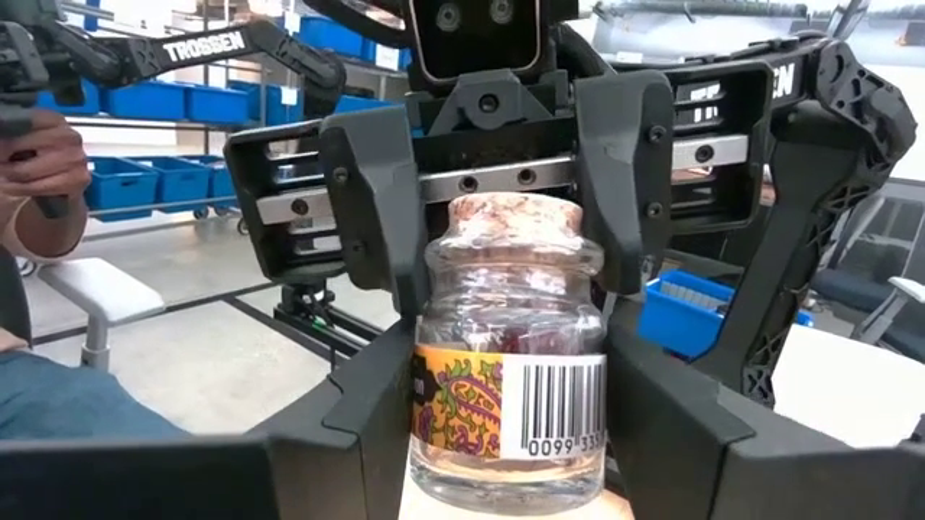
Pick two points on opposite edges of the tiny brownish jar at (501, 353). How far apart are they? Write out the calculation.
Actual span: about 3.5 cm
Opposite edges: (415, 352), (602, 355)
Apparent span = sqrt((602 - 415)^2 + (355 - 352)^2) = 187 px
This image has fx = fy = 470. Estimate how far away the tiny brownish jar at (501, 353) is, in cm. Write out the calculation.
Distance = focal length * actual span / apparent span = 470 * 3.5 / 187 = 8.8 cm
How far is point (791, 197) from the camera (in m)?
0.38
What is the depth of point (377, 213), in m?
0.11
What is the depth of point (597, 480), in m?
0.09
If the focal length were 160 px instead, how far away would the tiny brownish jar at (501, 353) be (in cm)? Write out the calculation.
Distance = focal length * actual span / apparent span = 160 * 3.5 / 187 = 3.0 cm
